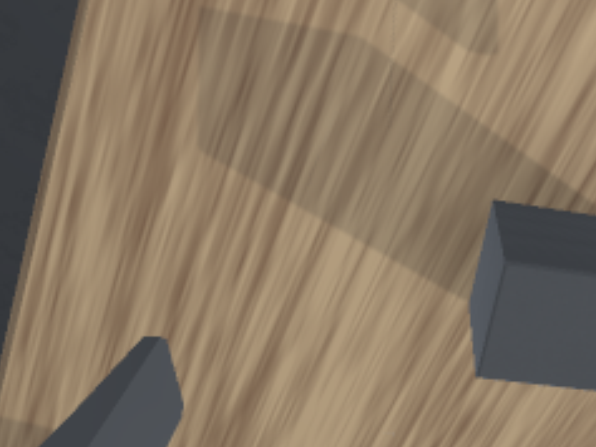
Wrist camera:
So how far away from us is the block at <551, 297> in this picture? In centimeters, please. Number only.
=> 9.5
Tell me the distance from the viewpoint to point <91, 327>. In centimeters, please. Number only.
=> 13.8
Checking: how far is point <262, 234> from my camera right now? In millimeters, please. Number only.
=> 124
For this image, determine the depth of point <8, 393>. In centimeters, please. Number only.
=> 14.8
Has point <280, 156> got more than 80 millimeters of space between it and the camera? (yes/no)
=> Yes.
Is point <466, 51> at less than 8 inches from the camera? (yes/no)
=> Yes.
